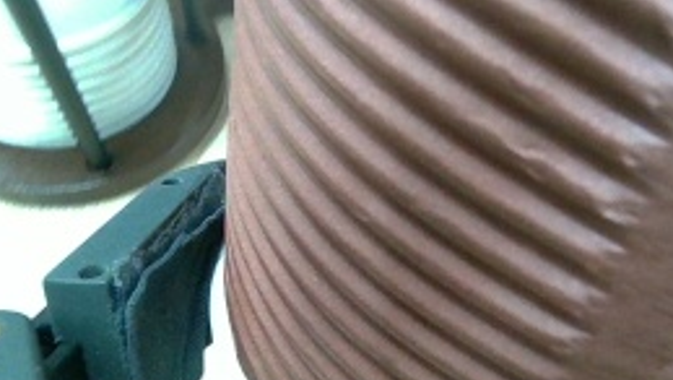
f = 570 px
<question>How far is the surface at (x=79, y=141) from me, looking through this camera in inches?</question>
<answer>About 7.2 inches from the camera.</answer>
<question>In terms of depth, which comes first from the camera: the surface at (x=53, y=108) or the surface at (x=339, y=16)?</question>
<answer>Looks like the surface at (x=339, y=16).</answer>
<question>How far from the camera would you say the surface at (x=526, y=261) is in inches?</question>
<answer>I'd say 1.7 inches.</answer>
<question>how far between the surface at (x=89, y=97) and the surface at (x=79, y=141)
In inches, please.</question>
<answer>Straight line: 0.6 inches.</answer>
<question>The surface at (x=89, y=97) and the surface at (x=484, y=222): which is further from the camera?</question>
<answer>I think the surface at (x=89, y=97).</answer>
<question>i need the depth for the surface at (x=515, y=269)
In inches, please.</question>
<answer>1.8 inches, roughly.</answer>
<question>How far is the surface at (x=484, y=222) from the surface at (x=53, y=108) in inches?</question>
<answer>Close to 6.8 inches.</answer>
